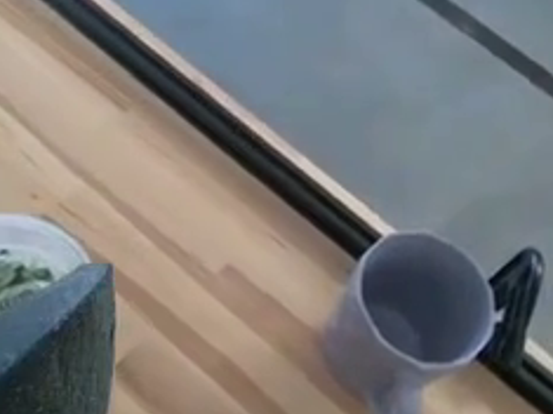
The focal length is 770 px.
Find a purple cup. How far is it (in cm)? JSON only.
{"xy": [408, 314], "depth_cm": 51.2}
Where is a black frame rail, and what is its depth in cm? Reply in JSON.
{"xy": [217, 139], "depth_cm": 60.1}
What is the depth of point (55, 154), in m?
0.564
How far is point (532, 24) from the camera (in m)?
2.084
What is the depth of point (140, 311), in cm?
51.5
